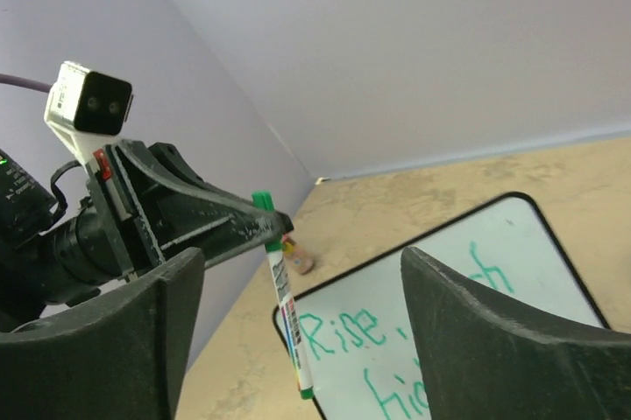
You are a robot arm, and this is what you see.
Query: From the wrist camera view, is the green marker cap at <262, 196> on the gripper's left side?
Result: yes
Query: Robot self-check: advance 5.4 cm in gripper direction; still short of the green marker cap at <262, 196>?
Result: yes
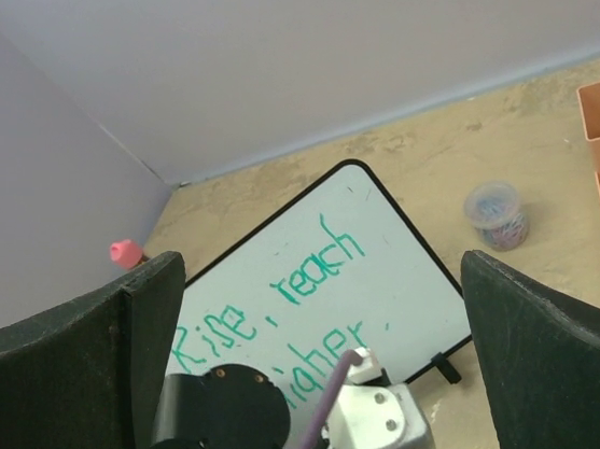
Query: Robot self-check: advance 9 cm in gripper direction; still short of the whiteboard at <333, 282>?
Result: yes
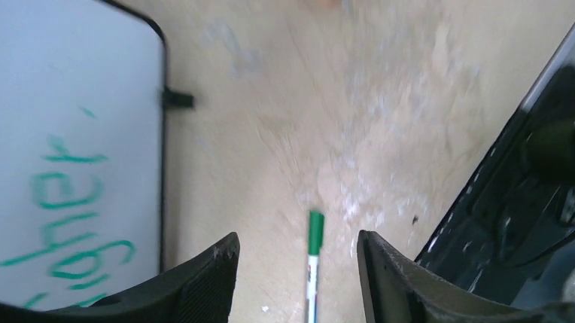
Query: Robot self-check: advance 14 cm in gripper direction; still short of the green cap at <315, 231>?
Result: no
